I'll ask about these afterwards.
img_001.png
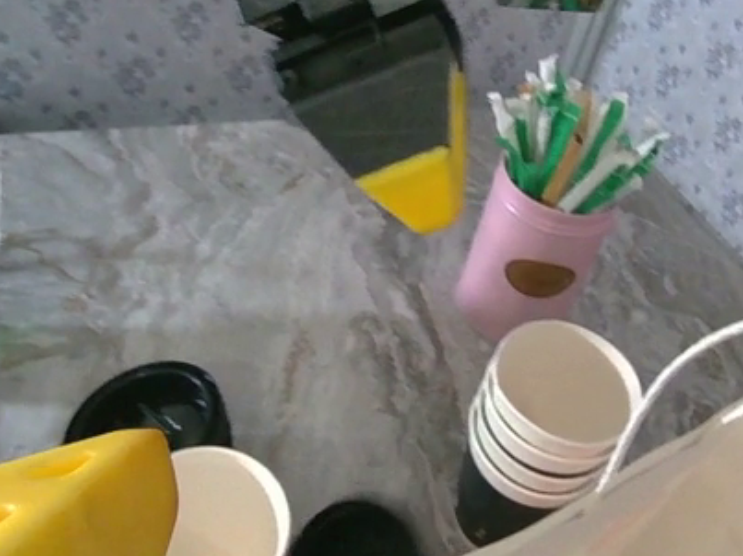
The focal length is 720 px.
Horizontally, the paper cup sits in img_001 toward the right.
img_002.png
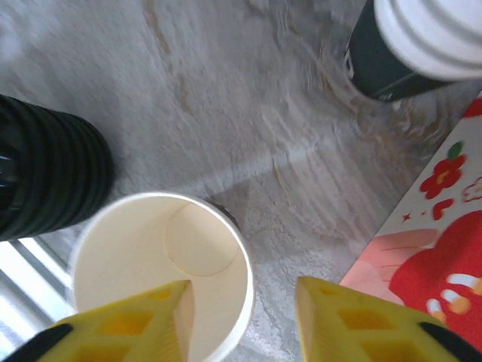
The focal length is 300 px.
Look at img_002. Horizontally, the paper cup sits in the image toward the left.
